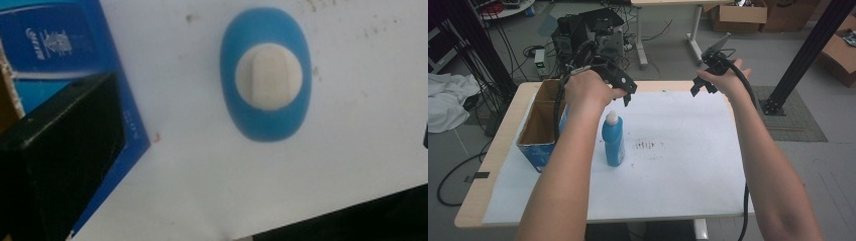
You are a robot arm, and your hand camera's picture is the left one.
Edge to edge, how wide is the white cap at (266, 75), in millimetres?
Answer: Roughly 31 millimetres
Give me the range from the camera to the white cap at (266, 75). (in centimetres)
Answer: Roughly 14.7 centimetres
